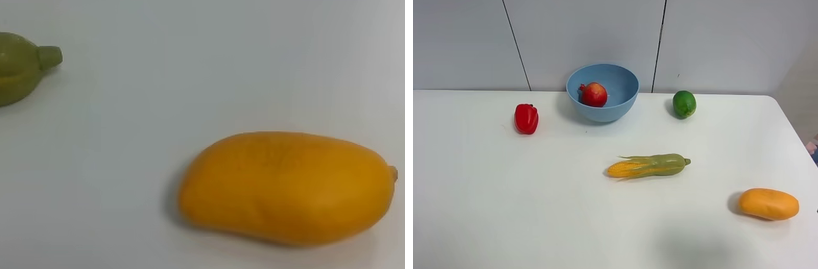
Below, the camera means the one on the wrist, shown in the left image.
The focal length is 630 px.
1. Could you tell me the width of the mango near (285, 188)? Report lengths in centimeters. Leave out the unit.
6.4
2. Let me know the depth of the mango near (285, 188). Report lengths in centimeters. Leave out the unit.
33.7
3. length the mango near (285, 188) please
Report lengths in centimeters. Leave out the unit.
11.4
